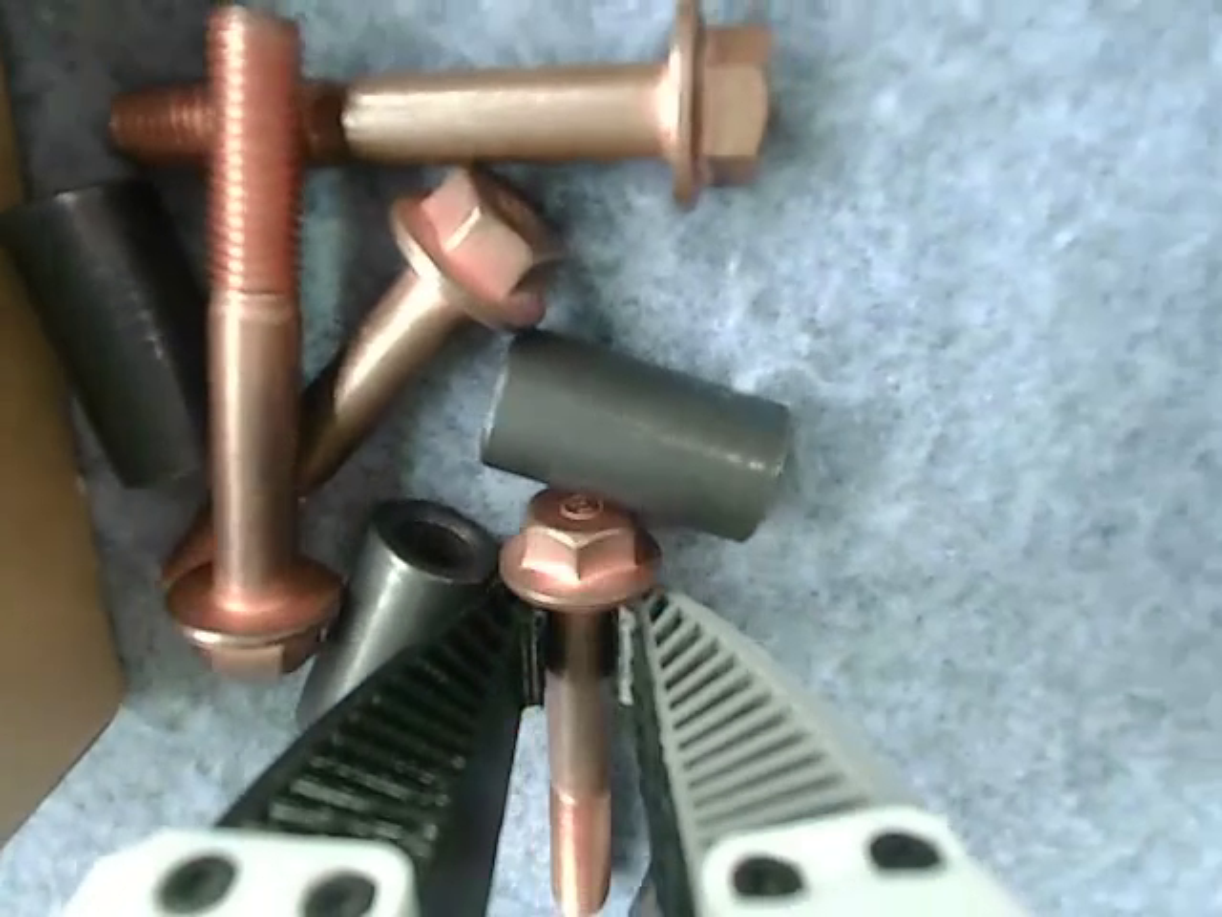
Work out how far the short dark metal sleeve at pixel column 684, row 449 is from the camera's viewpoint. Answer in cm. From the viewpoint of this photo, the short dark metal sleeve at pixel column 684, row 449 is 10.1cm away.
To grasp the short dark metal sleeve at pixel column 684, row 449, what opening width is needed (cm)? In reality, the short dark metal sleeve at pixel column 684, row 449 is 1.7cm wide.
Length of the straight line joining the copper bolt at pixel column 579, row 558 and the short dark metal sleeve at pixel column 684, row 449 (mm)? Measured in 3D, the distance from the copper bolt at pixel column 579, row 558 to the short dark metal sleeve at pixel column 684, row 449 is 18mm.
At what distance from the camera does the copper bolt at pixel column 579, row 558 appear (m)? The estimated depth of the copper bolt at pixel column 579, row 558 from the camera is 0.104m.
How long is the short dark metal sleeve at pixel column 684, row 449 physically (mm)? Judging from the image, the short dark metal sleeve at pixel column 684, row 449 is about 35mm long.
